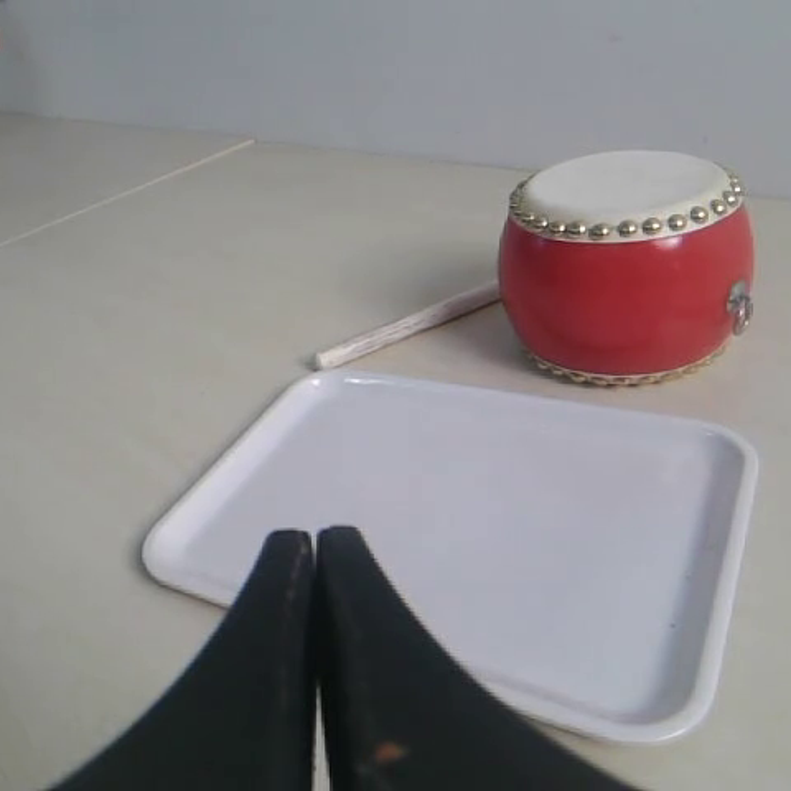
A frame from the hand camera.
**To move the drum toward the middle of the image, do I slide it right or left?**
left

**If the drum is the target, is a leftward correction in the camera view the wrong move?**
yes

